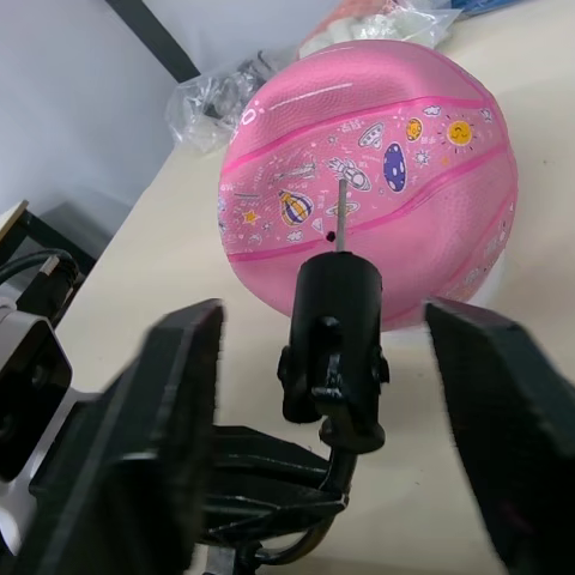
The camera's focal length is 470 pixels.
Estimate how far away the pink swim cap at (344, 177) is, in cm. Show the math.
True span: about 15.4 cm
Edge pixels: (226, 160), (514, 203)
Apparent span = sqrt((514 - 226)^2 + (203 - 160)^2) = 291 px
Depth = focal length * true span / apparent span = 470 * 15.4 / 291 = 24.9 cm
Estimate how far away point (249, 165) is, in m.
0.264
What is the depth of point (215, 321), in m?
0.099
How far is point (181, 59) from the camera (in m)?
1.012
